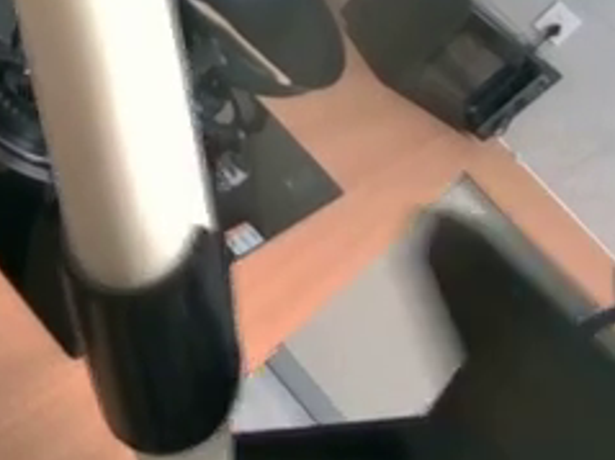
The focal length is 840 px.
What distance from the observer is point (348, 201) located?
1.154 metres

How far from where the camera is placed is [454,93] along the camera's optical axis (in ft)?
5.727

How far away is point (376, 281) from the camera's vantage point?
1.907 m

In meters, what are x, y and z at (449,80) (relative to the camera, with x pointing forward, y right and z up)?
(1.726, 0.256, 0.285)

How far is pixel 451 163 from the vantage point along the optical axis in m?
1.646

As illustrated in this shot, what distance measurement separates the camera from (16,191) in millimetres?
663

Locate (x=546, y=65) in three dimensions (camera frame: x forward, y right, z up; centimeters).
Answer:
(174.0, 43.3, 30.9)

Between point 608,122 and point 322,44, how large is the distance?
963mm

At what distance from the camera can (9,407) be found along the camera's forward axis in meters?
0.502

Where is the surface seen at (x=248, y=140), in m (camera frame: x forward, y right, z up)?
(1.032, -0.075, 0.110)

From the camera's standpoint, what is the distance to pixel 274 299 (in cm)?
83.9

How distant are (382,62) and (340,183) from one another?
59.9 centimetres

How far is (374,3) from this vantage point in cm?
175.3

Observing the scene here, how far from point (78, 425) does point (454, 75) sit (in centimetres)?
131.9

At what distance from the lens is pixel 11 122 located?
68.8cm
